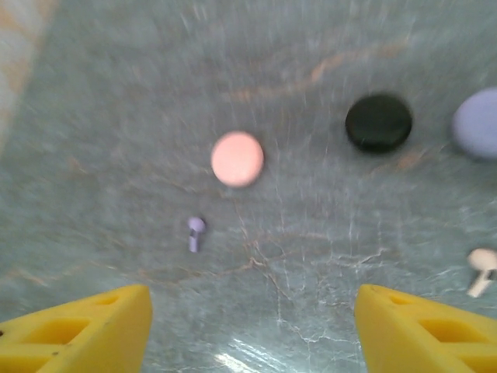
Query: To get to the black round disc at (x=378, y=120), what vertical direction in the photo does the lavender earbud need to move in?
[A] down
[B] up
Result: [B]
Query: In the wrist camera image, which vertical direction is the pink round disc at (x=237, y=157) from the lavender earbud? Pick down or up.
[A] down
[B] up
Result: [B]
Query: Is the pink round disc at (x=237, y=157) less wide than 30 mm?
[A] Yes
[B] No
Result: [B]
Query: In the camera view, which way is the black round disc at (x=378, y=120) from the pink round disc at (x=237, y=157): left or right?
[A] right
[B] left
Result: [A]
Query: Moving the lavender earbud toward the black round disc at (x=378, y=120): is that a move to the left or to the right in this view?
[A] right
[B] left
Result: [A]
